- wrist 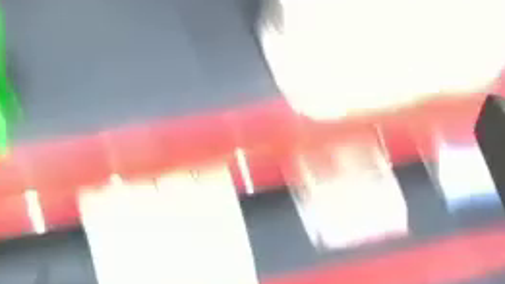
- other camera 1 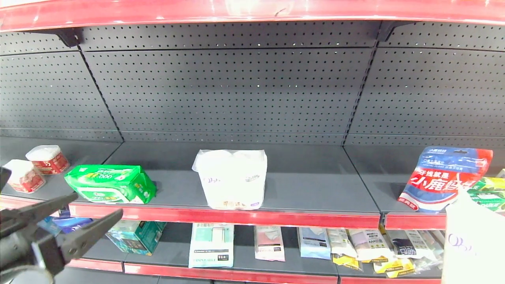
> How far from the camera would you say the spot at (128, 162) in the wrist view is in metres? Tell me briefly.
Looks like 0.37 metres.
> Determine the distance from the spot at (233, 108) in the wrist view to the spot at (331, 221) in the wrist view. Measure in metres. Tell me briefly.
Around 0.45 metres, point to point.
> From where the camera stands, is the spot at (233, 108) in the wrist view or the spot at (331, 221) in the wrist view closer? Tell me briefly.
It looks like the spot at (233, 108) in the wrist view is nearer.
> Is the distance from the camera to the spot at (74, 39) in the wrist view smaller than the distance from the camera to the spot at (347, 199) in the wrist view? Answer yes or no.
Yes
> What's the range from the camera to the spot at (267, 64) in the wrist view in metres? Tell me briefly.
Depth: 0.41 metres.
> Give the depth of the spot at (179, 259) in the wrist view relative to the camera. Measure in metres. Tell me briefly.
About 0.70 metres from the camera.
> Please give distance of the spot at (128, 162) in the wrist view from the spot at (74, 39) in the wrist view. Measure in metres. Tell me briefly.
Roughly 0.09 metres.
